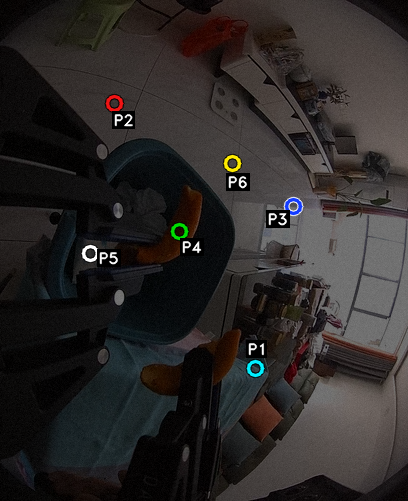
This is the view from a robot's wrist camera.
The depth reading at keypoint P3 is 2.14 meters.
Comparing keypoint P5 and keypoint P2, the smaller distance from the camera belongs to keypoint P5.
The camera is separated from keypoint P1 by 0.37 meters.
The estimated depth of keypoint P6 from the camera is 1.24 meters.
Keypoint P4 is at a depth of 0.14 meters.
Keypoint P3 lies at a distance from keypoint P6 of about 1.27 meters.
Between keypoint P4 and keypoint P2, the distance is 0.91 meters.
